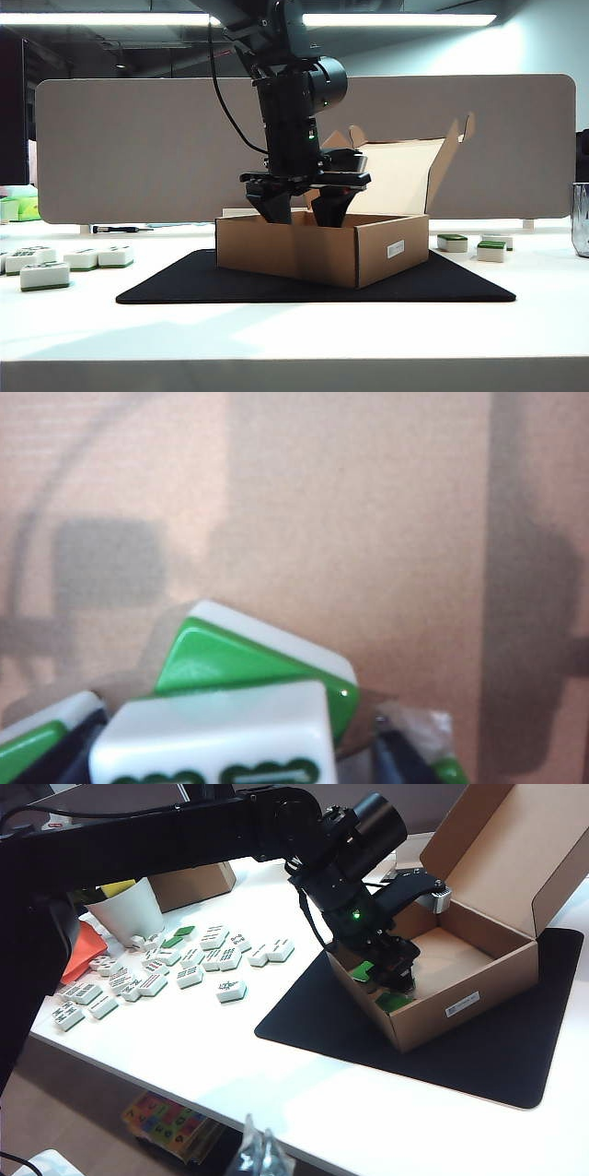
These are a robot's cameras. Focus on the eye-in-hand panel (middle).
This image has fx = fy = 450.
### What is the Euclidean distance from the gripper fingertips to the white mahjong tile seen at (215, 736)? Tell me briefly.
The white mahjong tile seen at (215, 736) sits 0.7 in from the gripper's fingertips.

